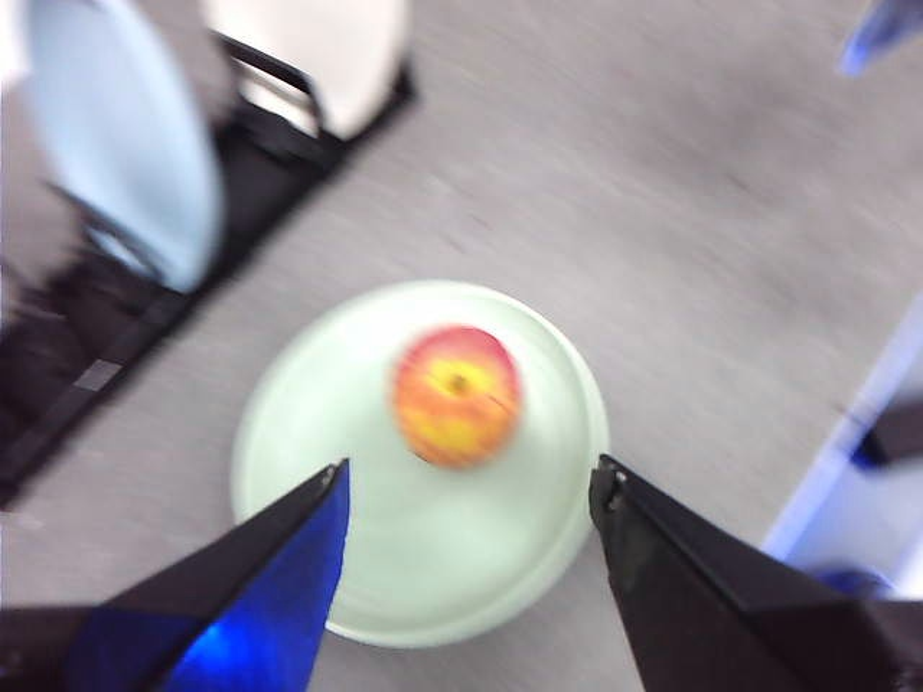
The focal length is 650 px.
Is the closest approach of the TCP's axis to the apple at (456, 397) within 3 centimetres?
nope

What distance lies between the plate at (453, 551) and the tips of the gripper? Roughly is fine. Don't use digits.
twenty-three centimetres

how far do the fingers have to go forward to get to the apple at (456, 397)
Roughly is fine. Don't use digits.
seventeen centimetres

